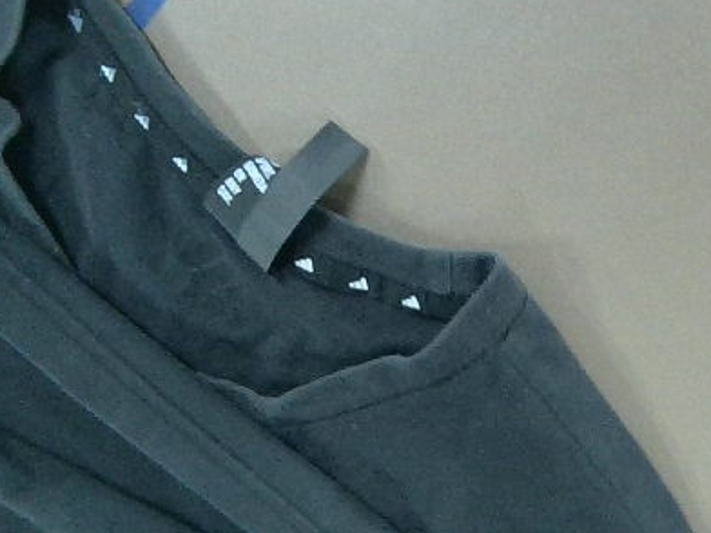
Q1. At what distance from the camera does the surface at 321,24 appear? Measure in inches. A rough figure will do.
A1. 11 in.

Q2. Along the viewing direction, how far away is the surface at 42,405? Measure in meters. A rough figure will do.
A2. 0.31 m.

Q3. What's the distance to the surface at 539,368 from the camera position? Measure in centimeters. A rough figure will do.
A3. 27 cm.

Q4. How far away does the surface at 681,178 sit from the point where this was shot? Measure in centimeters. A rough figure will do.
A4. 26 cm.

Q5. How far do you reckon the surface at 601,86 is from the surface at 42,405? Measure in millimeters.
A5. 225 mm.

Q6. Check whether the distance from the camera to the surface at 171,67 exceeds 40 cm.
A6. No.

